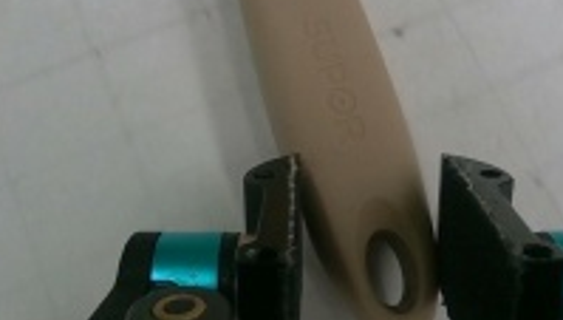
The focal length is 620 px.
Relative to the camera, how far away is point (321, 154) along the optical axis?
0.312 feet

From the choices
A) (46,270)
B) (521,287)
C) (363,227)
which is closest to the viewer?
(521,287)

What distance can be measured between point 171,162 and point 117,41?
0.03 m

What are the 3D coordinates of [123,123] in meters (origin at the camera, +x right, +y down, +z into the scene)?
(-0.031, -0.007, 0.124)

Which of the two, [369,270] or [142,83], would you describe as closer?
[369,270]

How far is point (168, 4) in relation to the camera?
132mm

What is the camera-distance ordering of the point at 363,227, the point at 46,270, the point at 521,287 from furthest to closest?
1. the point at 46,270
2. the point at 363,227
3. the point at 521,287

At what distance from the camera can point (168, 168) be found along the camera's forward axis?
0.12 meters

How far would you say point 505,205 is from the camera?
7.9 centimetres

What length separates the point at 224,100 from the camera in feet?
0.41

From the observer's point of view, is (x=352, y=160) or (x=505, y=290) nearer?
(x=505, y=290)

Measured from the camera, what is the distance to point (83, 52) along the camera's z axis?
0.422ft

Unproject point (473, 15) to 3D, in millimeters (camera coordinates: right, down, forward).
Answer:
(41, -31, 131)

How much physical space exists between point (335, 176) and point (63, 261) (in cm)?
5.6

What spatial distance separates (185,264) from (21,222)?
0.06 m

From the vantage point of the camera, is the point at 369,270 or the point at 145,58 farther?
the point at 145,58

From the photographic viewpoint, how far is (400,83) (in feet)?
0.41

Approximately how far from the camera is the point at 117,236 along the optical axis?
0.12 m

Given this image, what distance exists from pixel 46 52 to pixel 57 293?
0.161ft

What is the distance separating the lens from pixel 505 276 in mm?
71

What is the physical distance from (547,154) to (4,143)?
0.353 ft

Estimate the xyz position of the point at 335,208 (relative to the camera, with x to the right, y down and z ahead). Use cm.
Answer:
(0.8, 0.7, 9.2)
